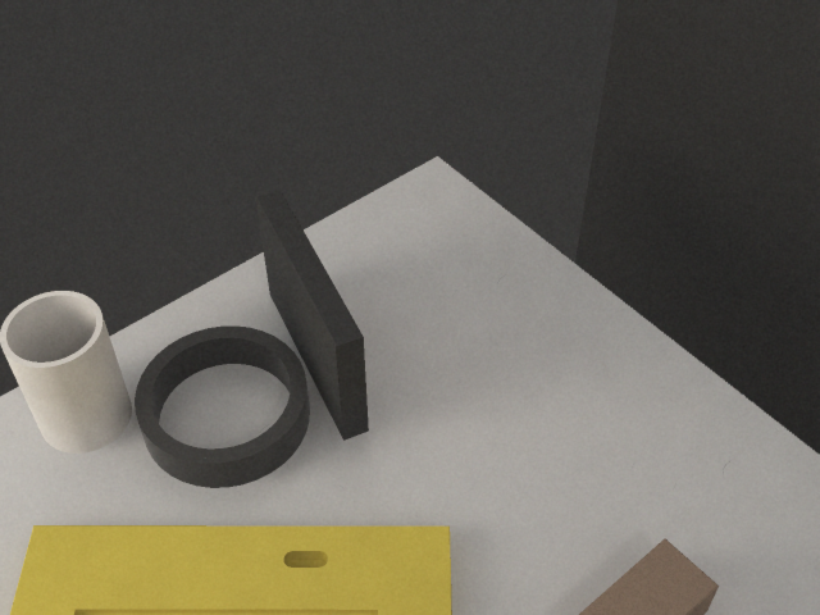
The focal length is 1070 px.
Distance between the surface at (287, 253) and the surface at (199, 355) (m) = 0.09
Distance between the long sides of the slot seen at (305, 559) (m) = 0.01
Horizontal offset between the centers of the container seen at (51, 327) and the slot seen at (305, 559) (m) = 0.16
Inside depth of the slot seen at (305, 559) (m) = 0.01
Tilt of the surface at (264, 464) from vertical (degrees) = 0
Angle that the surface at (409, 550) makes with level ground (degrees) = 0
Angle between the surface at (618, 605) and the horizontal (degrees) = 0
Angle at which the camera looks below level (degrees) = 49
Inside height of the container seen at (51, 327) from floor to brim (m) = 0.07
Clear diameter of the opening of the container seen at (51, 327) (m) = 0.05
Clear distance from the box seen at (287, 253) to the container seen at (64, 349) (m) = 0.10
